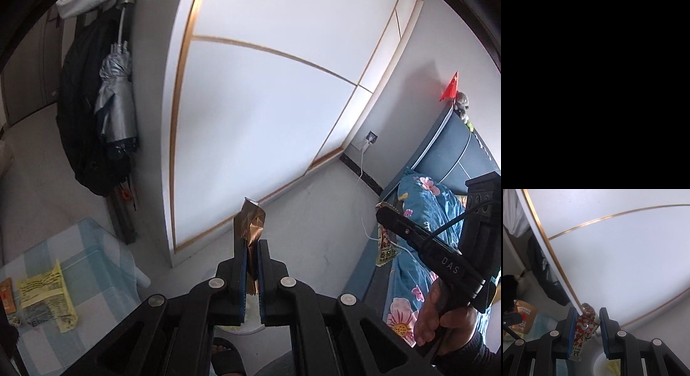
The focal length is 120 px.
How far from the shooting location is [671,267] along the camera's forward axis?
19.87 inches

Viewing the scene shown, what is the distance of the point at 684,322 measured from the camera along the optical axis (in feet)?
1.899

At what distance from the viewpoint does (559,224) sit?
0.302 m

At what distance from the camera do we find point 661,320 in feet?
2.200

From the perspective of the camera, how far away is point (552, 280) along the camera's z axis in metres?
0.492

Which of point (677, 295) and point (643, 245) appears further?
point (677, 295)

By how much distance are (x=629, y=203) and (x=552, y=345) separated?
415 millimetres

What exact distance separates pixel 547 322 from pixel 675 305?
0.824 meters

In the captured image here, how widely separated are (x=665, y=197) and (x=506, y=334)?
0.913m

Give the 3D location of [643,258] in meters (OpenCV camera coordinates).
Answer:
(0.188, -0.093, 0.435)

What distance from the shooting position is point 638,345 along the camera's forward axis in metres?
0.064

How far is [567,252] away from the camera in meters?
0.353

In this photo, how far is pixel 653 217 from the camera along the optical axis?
1.160 feet

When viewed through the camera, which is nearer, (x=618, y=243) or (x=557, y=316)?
(x=618, y=243)

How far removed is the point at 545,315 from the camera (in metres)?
0.468

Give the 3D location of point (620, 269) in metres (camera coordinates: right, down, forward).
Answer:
(0.088, -0.047, 0.433)

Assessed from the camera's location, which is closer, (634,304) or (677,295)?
(634,304)

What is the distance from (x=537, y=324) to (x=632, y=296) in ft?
1.415

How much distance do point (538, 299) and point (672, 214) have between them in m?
1.535

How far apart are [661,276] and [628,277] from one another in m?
0.197

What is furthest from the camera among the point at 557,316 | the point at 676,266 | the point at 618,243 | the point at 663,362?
the point at 557,316

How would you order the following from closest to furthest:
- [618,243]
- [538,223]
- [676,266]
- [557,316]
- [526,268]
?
[538,223] < [618,243] < [676,266] < [557,316] < [526,268]

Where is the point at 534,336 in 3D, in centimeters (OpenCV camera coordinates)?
(-22.6, 20.1, 35.7)
